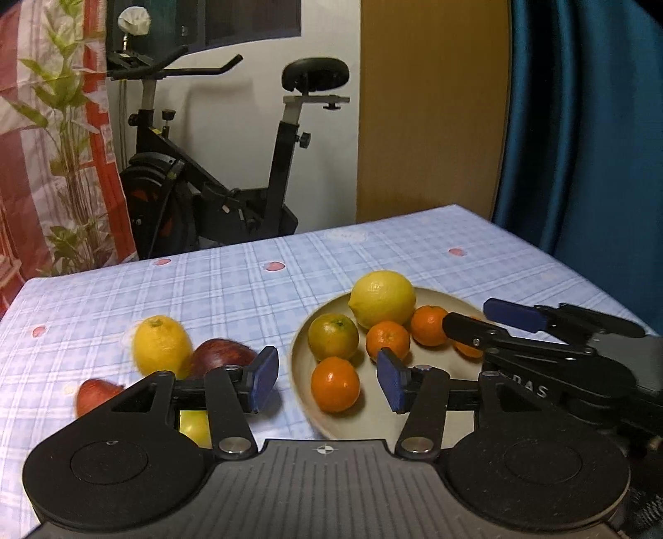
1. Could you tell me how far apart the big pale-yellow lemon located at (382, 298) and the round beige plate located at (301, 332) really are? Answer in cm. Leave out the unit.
7.1
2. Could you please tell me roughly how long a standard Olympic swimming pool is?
50 metres
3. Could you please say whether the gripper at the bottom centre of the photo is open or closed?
Open
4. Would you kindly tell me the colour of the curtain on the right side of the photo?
Dark teal blue
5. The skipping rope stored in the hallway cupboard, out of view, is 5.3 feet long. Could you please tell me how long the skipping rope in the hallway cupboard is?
5.3 feet
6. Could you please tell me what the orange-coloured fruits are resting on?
A round plate
